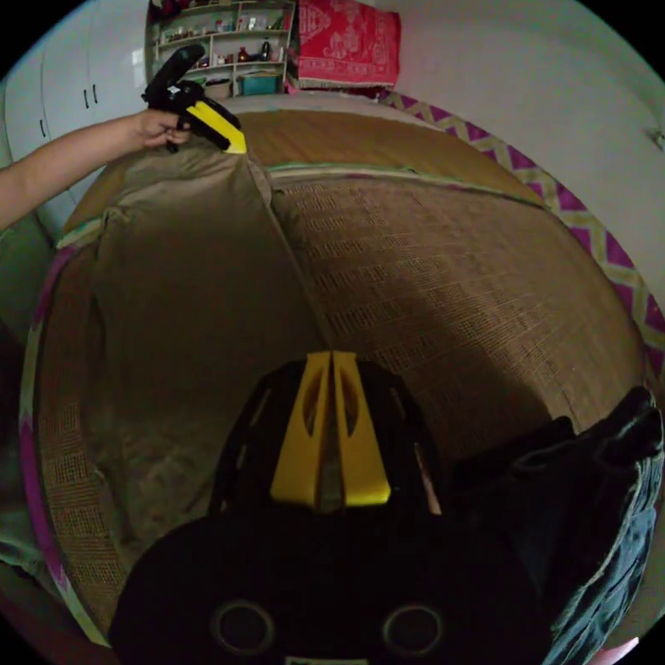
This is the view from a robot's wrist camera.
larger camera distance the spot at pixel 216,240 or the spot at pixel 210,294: the spot at pixel 216,240
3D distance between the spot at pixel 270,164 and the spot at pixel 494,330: 60.9 cm
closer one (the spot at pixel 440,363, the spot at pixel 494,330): the spot at pixel 440,363
